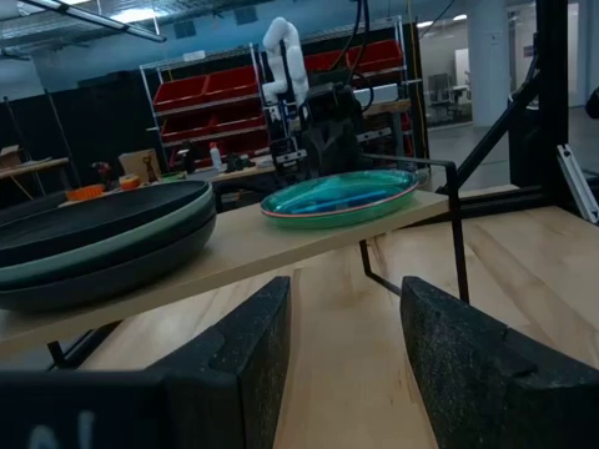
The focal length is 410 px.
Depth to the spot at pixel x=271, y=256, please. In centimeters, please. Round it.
about 31 centimeters
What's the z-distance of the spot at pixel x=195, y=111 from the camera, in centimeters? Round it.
about 369 centimeters
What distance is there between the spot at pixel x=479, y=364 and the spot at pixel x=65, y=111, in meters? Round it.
about 4.42 meters
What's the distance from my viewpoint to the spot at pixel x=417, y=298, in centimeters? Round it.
about 9 centimeters
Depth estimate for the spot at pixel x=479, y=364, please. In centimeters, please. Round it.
about 7 centimeters
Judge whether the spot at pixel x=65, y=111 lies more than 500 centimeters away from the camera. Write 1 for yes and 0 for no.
0
